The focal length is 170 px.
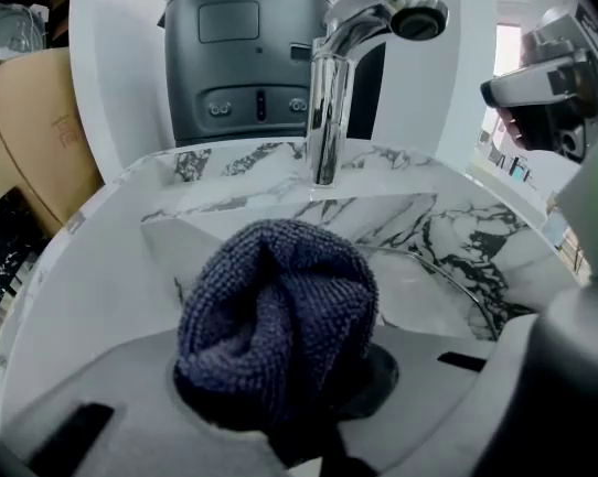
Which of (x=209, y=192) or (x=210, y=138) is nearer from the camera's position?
(x=209, y=192)

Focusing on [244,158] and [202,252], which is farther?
[244,158]

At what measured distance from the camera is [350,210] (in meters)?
0.184

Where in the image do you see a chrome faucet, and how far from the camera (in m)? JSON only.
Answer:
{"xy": [333, 79], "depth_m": 0.108}

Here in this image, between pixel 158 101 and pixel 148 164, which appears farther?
pixel 158 101

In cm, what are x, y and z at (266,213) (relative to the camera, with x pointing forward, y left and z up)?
(15.3, 3.1, 2.4)

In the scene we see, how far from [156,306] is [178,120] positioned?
514 mm

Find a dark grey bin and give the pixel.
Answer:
(246,47)

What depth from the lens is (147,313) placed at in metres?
0.114

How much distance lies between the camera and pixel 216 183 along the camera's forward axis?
176 millimetres

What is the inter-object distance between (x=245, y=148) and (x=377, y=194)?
0.166 meters

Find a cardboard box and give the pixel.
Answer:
(22, 145)

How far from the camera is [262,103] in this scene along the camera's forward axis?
0.377 metres

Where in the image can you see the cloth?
[278, 317]

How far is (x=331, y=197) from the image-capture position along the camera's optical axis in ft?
0.550

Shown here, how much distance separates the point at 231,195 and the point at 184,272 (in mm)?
113

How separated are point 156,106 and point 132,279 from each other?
734mm

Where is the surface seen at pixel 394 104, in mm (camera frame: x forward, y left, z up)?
(352, -275, 364)

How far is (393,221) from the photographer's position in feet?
0.742

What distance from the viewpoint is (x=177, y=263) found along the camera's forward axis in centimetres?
16.1

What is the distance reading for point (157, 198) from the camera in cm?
14.2
